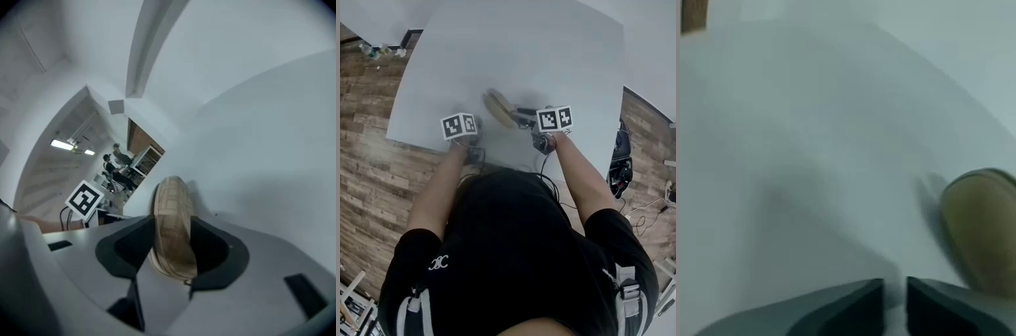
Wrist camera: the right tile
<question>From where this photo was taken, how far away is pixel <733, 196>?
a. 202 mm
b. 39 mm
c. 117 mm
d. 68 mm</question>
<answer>c</answer>
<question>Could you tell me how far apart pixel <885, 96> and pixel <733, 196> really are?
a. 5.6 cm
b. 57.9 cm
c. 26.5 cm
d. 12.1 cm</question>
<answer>c</answer>
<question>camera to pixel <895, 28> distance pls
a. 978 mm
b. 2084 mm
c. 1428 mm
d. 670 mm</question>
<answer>d</answer>
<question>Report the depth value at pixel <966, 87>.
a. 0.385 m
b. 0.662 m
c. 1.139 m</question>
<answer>b</answer>
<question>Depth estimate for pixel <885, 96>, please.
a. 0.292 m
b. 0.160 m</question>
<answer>a</answer>
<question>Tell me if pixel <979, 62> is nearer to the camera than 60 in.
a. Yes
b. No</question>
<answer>a</answer>
